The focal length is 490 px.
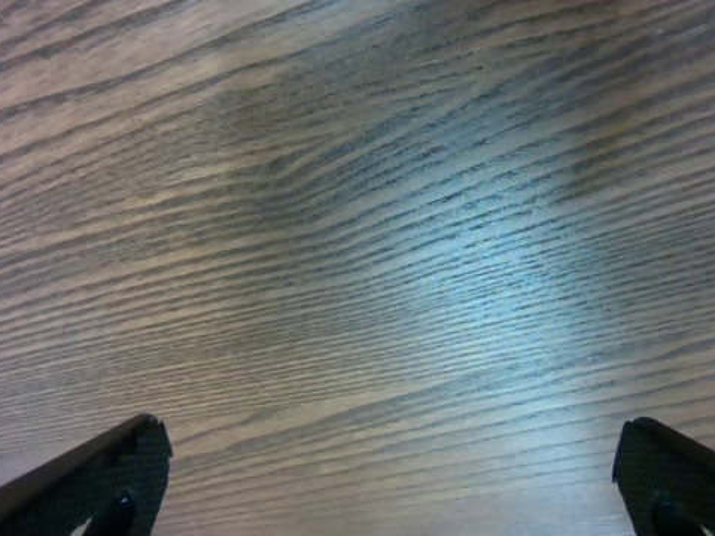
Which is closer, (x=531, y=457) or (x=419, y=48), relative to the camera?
(x=419, y=48)

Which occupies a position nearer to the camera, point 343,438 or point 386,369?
point 386,369

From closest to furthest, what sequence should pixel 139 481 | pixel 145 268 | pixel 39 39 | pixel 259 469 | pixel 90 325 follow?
1. pixel 139 481
2. pixel 39 39
3. pixel 145 268
4. pixel 90 325
5. pixel 259 469

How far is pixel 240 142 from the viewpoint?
4.82 inches

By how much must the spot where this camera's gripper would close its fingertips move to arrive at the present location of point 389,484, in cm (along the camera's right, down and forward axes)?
(0.8, 6.1, 11.7)

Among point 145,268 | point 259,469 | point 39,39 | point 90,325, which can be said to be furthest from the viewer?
point 259,469

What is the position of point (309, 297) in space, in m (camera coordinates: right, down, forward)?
(-0.015, 0.009, 0.150)

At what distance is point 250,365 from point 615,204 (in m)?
0.129

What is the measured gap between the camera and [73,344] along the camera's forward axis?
185mm

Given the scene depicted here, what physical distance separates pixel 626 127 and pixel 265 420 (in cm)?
16.3

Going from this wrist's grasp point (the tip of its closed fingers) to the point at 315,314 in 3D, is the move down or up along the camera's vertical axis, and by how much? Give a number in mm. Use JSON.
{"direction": "up", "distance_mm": 20}

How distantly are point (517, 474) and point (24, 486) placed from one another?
175 millimetres

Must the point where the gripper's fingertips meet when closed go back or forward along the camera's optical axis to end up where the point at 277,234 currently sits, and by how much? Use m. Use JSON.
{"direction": "forward", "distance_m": 0.043}

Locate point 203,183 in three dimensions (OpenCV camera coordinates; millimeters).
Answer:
(-41, -22, 132)

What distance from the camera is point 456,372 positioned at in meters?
0.161

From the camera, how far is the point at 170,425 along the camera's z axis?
0.686 ft

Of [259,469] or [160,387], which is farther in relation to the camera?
[259,469]

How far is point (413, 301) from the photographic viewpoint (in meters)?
0.145

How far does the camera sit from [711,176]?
106mm

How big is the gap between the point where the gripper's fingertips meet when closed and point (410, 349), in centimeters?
6.4

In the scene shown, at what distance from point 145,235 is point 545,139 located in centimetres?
11.4

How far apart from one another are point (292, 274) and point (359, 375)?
0.156 feet

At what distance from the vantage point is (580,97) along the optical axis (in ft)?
0.331

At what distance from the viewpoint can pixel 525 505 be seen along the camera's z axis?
0.677 ft

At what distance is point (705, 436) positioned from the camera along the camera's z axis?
6.31 inches

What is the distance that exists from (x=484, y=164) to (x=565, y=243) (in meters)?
0.032

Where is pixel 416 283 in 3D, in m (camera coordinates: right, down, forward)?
(0.017, 0.005, 0.140)
